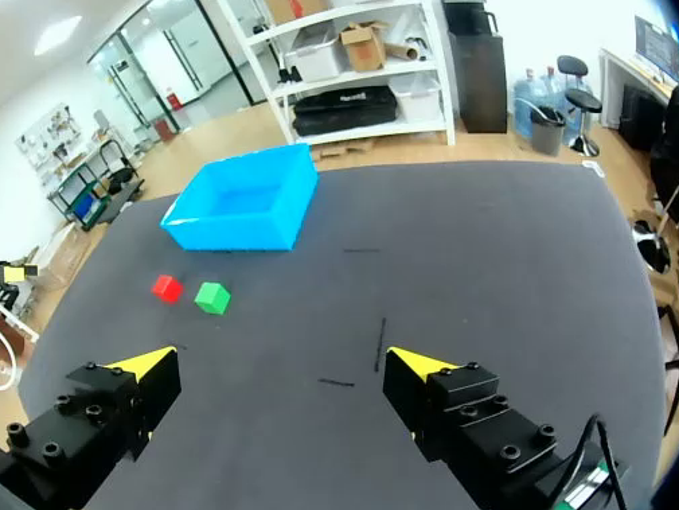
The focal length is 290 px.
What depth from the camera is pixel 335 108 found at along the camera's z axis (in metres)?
1.736

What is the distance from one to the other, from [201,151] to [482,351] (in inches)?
123.63

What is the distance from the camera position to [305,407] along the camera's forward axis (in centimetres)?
24.5

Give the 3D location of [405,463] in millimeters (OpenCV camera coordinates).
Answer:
(64, 174, 190)

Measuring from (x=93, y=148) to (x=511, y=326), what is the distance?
502.7 centimetres

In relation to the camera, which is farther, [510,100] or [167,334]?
[510,100]

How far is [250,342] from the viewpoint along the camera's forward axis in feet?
1.005

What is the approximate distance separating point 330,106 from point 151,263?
1.658m

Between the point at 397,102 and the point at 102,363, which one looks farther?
the point at 397,102

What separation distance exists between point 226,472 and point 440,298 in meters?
0.284

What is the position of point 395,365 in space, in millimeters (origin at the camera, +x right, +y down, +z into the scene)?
(23, 42, 103)

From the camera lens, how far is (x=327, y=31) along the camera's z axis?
1.291 meters

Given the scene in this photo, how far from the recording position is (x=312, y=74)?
142.8cm

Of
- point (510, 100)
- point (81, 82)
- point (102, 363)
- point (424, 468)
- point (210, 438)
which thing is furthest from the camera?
point (81, 82)

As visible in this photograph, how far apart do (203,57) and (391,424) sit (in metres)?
4.167

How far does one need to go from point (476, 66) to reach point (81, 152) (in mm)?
4997

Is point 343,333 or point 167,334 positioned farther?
point 167,334

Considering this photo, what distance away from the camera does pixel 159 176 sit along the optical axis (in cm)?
261.0

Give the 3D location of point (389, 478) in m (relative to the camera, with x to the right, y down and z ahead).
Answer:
(0.051, 0.186, 0.184)

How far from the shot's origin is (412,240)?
344 mm

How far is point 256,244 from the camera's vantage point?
389mm

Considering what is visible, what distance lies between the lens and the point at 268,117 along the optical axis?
2672 mm

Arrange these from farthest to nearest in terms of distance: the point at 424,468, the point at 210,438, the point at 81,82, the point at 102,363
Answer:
the point at 81,82
the point at 102,363
the point at 210,438
the point at 424,468
